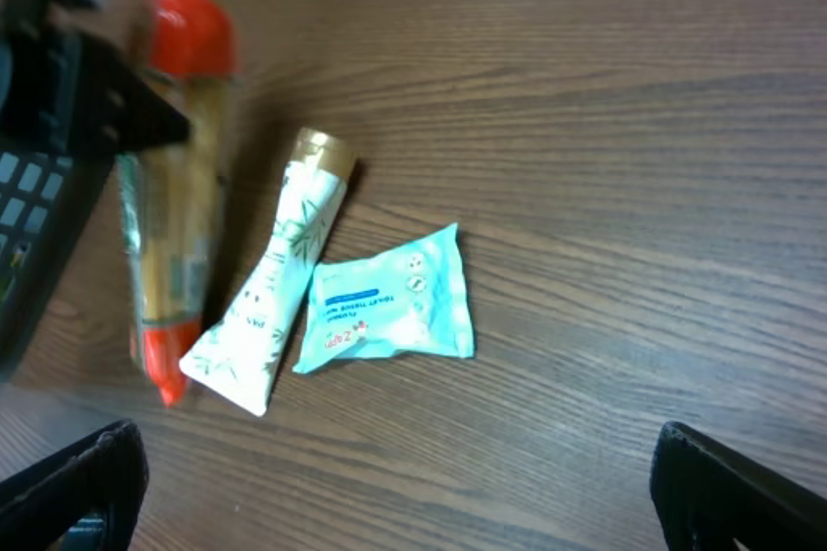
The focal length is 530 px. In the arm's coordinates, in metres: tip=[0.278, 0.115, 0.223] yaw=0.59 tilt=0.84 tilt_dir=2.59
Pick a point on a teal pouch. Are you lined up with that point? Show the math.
Teal pouch: pixel (388, 299)
Where the gripper would land if lowered straight down: (567, 435)
Offset right in the picture ≈ -0.102 m
Offset up in the picture ≈ 0.083 m
Picture right, in the arm's axes = (cos(yaw), sin(yaw)) = (cos(0.59), sin(0.59)) = (0.831, 0.556)
Picture up, in the arm's axes = (-sin(yaw), cos(yaw)) = (-0.556, 0.831)
Move = offset right × picture right + offset up × picture up = -0.102 × (0.831, 0.556) + 0.083 × (-0.556, 0.831) = (-0.131, 0.012) m
Target = tip + move = (0.278, 0.115) + (-0.131, 0.012) = (0.147, 0.127) m
Distance to move = √((-0.131)² + 0.012²) = 0.132 m
Lined up (within 0.02 m)? 0.132 ≥ 0.02, so no
